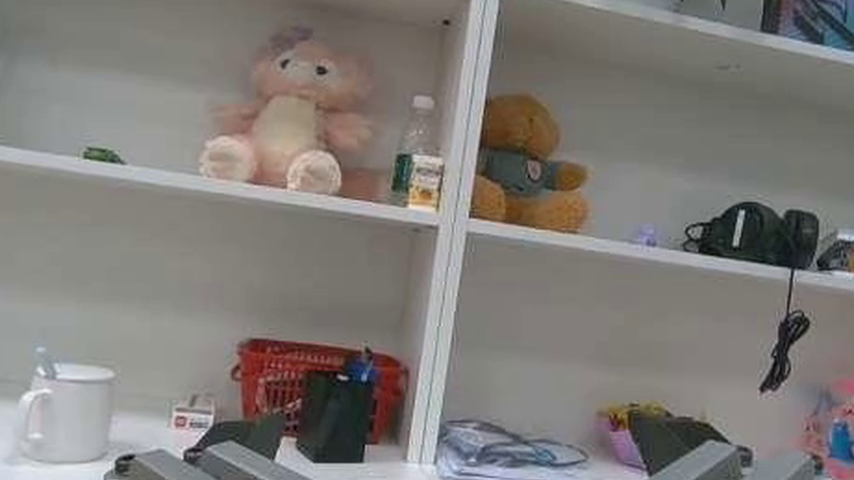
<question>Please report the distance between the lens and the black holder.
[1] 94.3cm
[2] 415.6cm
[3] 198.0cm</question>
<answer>[1]</answer>
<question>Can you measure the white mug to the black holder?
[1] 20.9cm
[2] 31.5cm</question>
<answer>[2]</answer>
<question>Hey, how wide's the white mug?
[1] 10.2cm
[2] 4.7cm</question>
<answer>[1]</answer>
